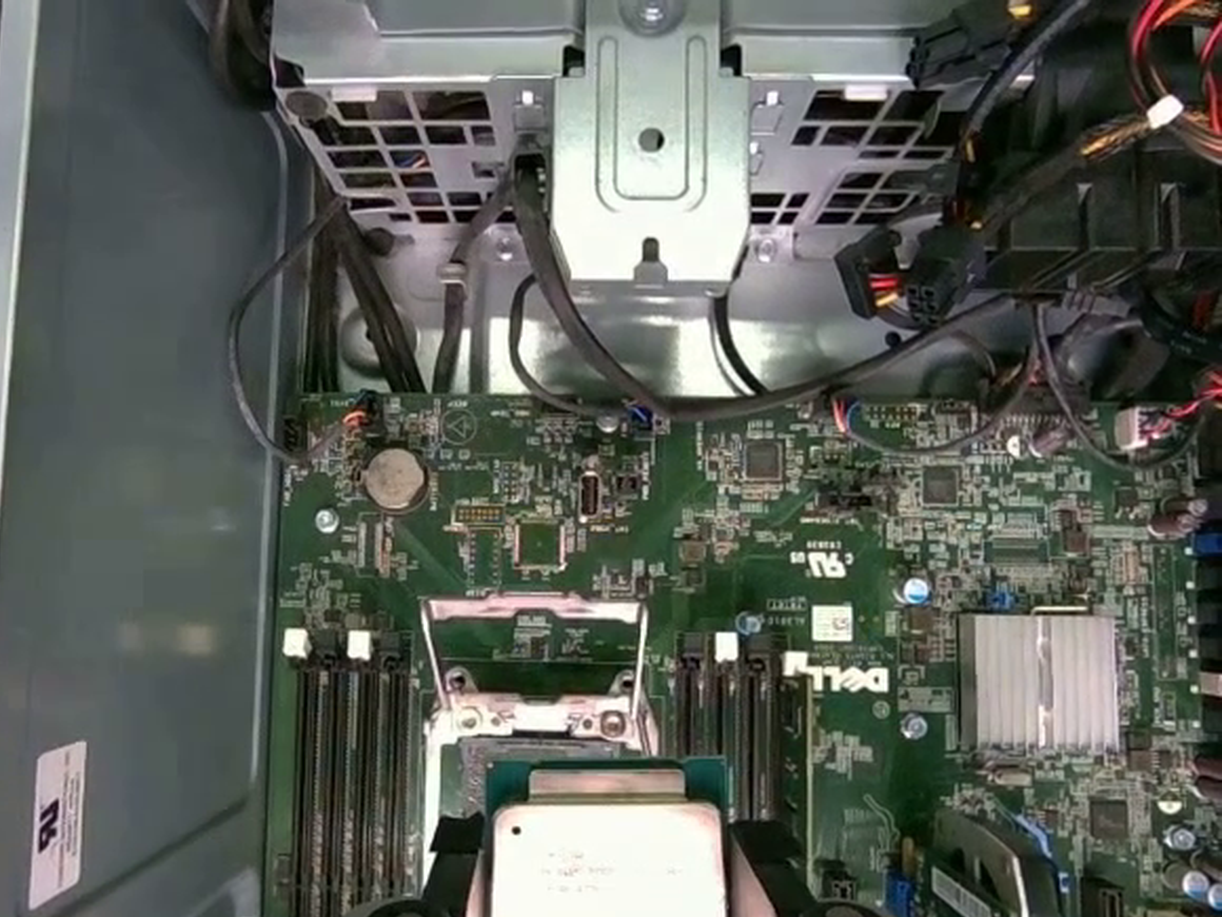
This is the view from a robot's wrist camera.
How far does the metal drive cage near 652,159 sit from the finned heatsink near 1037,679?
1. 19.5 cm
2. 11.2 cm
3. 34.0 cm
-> 1
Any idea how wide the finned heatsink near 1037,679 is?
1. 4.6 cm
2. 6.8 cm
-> 1
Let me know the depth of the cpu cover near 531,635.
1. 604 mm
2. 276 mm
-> 2
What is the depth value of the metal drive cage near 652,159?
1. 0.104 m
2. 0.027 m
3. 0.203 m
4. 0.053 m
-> 3
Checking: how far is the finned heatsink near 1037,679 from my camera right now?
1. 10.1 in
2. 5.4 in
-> 1
